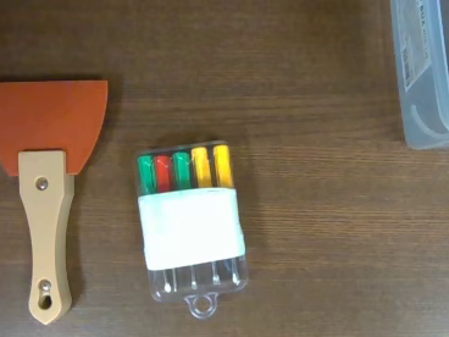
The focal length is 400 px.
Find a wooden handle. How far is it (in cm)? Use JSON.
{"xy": [45, 181], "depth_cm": 29.4}
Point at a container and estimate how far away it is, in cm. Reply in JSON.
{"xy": [188, 211], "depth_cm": 28.0}
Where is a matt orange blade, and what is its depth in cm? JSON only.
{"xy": [39, 115], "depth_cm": 29.4}
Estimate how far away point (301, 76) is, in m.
0.310
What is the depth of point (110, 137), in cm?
30.8
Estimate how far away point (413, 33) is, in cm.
25.3
